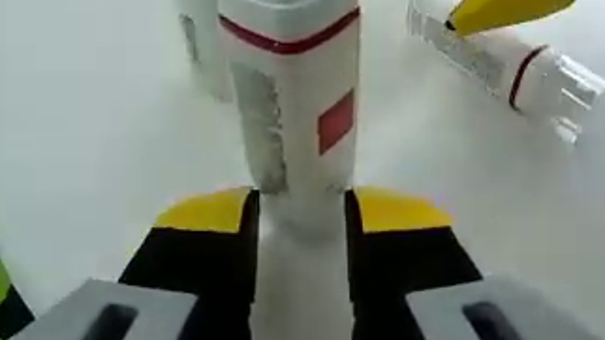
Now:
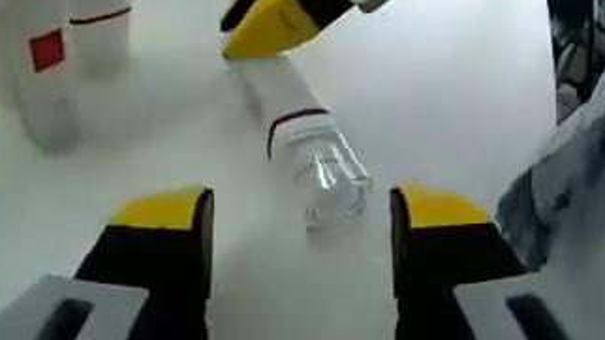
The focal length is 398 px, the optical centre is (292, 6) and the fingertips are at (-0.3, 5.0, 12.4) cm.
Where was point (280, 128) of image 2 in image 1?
[529, 66]
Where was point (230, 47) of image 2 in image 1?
[462, 15]
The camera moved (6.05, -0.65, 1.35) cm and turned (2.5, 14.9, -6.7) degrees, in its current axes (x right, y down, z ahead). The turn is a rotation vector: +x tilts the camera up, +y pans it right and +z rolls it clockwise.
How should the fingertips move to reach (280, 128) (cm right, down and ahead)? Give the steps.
Same point in image 1: (529, 66)
Lens distortion: too large to triangulate
Depth by eye ≈ 16.1 cm
Right of the camera ≈ -0.5 cm
Down from the camera ≈ 5.1 cm
Offset = (right, down, depth) - fingertips = (-0.5, 5.1, 16.1) - (-0.3, 5.0, 12.4) = (-0.2, 0.1, 3.7) cm
Between the fingers? no
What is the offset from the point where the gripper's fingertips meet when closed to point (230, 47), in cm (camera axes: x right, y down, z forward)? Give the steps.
Same point in image 1: (462, 15)
Lens distortion: too large to triangulate
Depth by eye ≈ 19.0 cm
Right of the camera = (x - centre x) × depth / focal length = (230 - 292) × 19.0 / 398 = -3.0 cm
Down from the camera = (y - centre y) × depth / focal length = (47 - 6) × 19.0 / 398 = 2.0 cm
Offset = (right, down, depth) - fingertips = (-3.0, 2.0, 19.0) - (-0.3, 5.0, 12.4) = (-2.7, -3.0, 6.6) cm
Between the fingers? no
